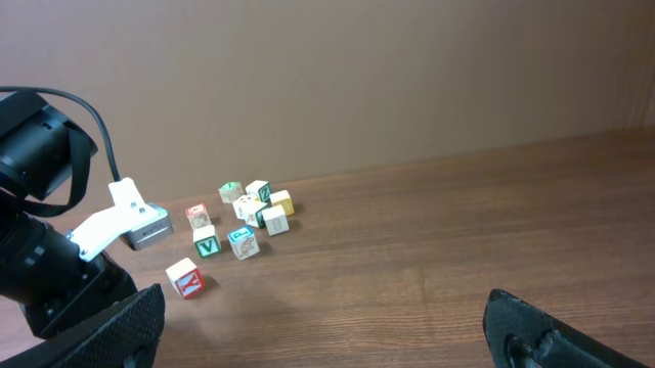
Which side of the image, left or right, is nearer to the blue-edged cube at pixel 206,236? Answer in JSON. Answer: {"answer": "left"}
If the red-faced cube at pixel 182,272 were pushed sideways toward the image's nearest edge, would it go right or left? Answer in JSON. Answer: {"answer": "left"}
